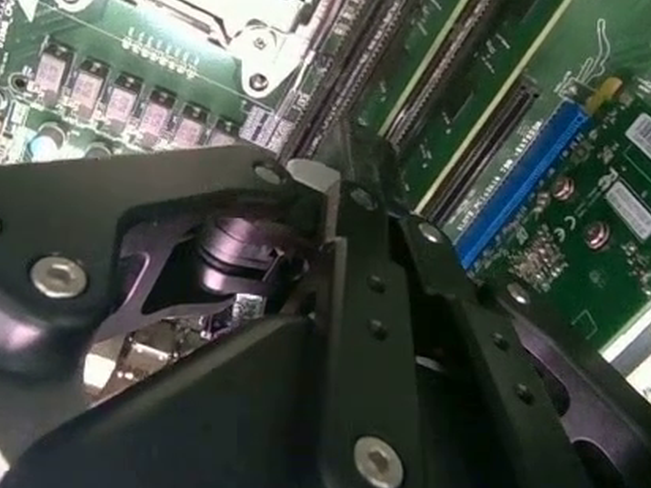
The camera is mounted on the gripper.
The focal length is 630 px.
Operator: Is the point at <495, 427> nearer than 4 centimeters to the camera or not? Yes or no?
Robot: no
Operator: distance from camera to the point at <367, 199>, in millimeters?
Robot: The point at <367, 199> sits about 127 millimeters away.
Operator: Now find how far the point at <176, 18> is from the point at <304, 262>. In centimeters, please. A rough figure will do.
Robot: Straight line: 8 centimeters.
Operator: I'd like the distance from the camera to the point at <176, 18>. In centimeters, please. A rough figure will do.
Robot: Its depth is about 16 centimeters.
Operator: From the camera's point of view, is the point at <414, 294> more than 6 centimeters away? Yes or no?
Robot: yes
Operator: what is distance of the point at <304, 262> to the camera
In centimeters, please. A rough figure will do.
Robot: 12 centimeters, roughly.
